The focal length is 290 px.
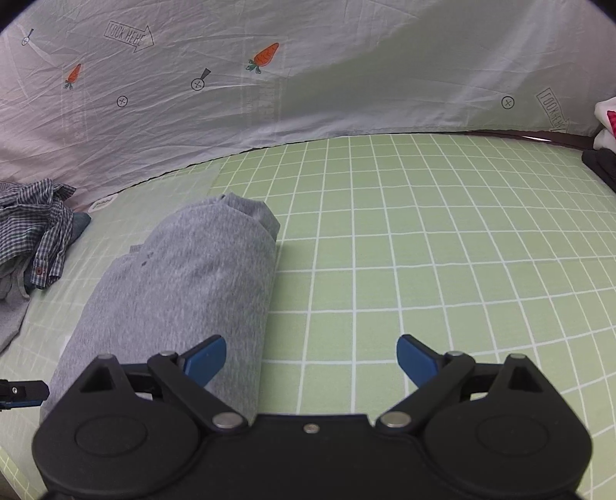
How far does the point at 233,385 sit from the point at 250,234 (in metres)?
0.129

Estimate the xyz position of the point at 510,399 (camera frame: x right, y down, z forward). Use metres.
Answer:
(0.049, 0.033, 0.054)

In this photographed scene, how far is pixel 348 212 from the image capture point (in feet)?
1.070

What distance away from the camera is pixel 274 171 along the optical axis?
427 mm

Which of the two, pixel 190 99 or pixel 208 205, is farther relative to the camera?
pixel 190 99

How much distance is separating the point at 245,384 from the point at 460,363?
0.418ft

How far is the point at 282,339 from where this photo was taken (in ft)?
0.739

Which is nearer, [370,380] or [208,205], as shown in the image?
[370,380]

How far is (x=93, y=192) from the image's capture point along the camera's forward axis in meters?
0.535

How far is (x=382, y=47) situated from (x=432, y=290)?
40.3 centimetres

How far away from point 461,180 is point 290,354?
0.317m

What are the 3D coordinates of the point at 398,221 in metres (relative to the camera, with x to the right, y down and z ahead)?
(0.092, -0.049, 0.302)

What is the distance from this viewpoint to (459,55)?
343 mm

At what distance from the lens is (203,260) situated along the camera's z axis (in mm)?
202

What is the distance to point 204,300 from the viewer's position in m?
0.189

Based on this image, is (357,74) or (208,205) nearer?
(208,205)

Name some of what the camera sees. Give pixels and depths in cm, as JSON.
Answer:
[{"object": "grey carrot-print sheet", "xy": [308, 96], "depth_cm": 45.1}, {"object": "green grid-pattern bed sheet", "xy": [424, 250], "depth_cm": 26.7}]

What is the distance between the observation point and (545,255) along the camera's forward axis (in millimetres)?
233
